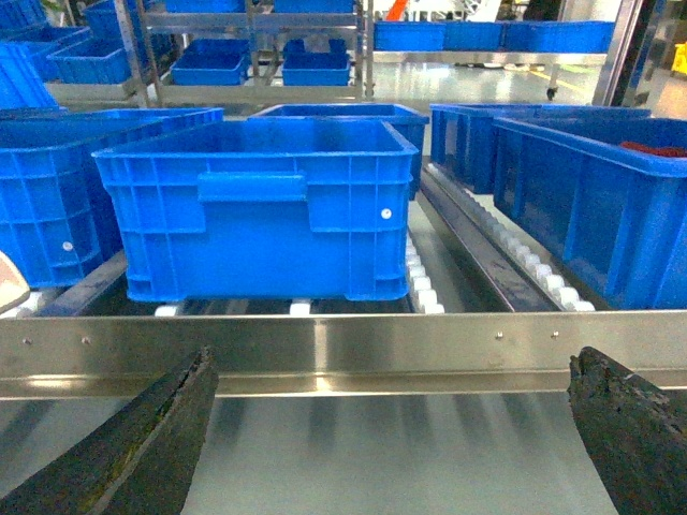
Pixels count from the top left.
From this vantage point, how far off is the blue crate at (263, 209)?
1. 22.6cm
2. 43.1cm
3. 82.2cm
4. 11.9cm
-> 2.
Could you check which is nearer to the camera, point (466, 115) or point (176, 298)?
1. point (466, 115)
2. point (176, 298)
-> 2.
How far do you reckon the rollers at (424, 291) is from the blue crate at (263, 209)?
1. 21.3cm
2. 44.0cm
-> 1.
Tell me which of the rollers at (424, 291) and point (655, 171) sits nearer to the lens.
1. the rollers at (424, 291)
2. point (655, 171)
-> 2.
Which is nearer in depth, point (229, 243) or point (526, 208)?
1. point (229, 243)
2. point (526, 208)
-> 1.
